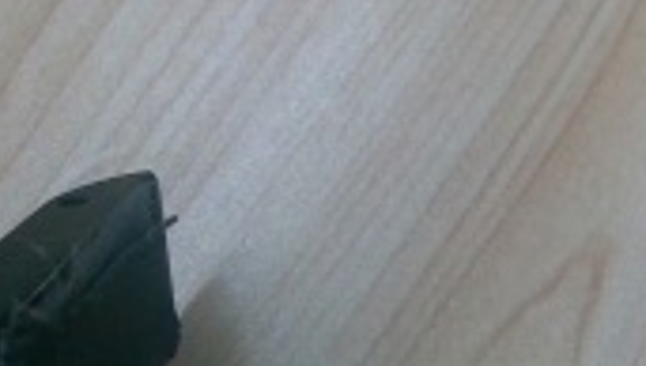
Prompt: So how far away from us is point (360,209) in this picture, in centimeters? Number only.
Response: 11.0

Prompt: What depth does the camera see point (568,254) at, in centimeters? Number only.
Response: 10.3

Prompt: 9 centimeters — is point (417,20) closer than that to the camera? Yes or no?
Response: No.

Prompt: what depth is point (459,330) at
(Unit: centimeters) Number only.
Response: 10.1

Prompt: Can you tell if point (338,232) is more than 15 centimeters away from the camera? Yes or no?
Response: No.

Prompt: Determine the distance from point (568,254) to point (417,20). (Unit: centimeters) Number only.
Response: 4.2

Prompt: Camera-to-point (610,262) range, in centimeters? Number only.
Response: 10.2

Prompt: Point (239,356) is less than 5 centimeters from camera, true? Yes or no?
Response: No.

